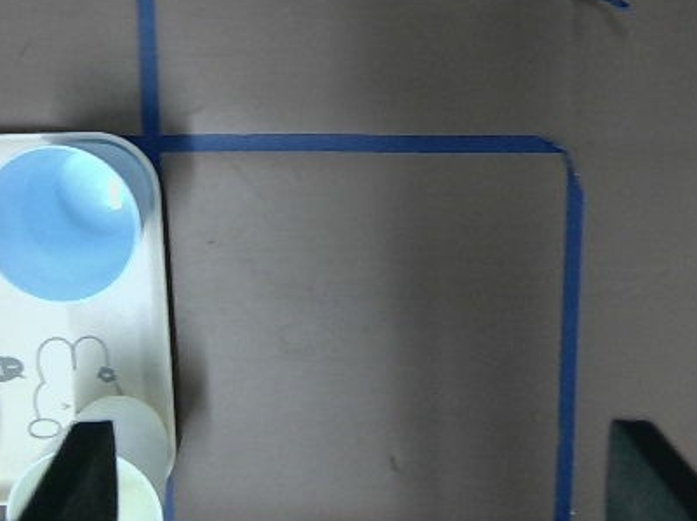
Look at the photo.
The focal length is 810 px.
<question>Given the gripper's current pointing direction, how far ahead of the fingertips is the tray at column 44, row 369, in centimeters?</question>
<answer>31 centimeters.</answer>
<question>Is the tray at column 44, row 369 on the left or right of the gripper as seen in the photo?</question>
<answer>Confirmed: left.</answer>
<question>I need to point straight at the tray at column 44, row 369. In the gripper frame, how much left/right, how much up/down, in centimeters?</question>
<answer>The gripper should go 17 centimeters to the left and 11 centimeters down.</answer>
